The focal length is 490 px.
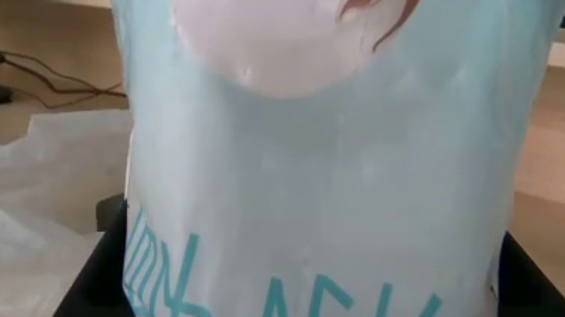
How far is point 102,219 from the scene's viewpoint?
0.416 meters

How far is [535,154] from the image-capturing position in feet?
1.838

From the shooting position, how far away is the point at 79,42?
2.818 feet

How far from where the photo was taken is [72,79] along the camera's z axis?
2.973 feet

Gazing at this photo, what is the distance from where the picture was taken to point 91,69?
0.872 meters

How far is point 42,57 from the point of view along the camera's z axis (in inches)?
36.23

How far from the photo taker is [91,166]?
0.418 m

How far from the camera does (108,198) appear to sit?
428 mm
